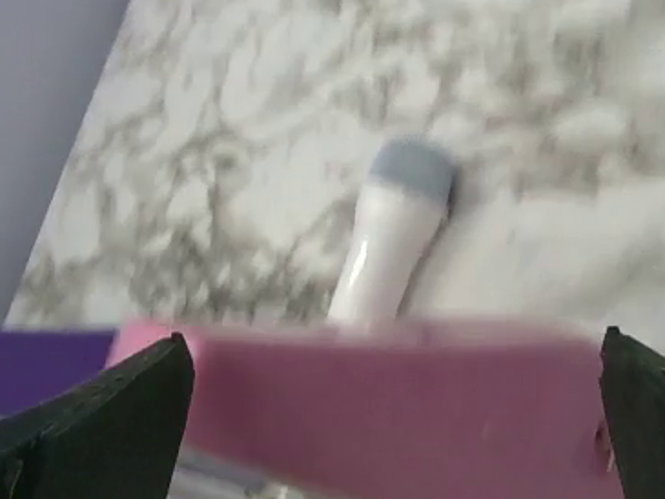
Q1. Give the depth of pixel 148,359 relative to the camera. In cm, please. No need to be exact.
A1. 13 centimetres

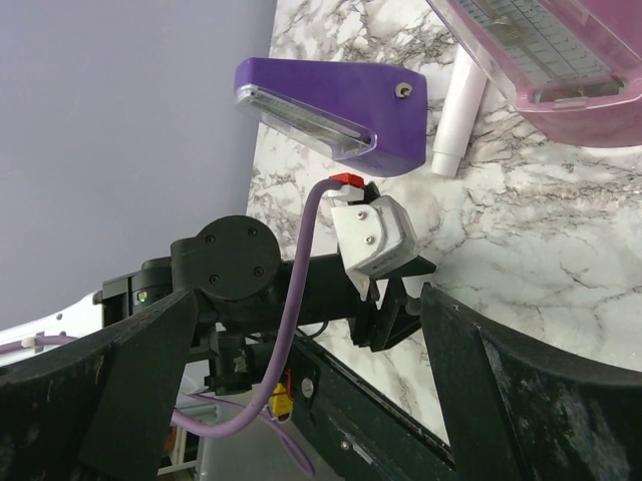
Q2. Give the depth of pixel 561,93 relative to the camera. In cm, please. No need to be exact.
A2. 25 centimetres

